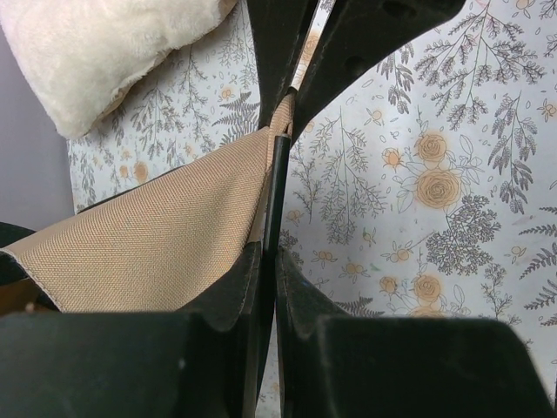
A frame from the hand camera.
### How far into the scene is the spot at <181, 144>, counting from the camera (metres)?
0.482 m

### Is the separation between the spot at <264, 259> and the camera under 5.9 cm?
no

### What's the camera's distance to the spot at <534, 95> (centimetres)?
29.8 cm

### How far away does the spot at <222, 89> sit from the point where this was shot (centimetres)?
43.9 cm

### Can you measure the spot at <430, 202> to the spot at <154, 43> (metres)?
0.360 m

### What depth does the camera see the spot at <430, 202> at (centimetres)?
34.8 cm

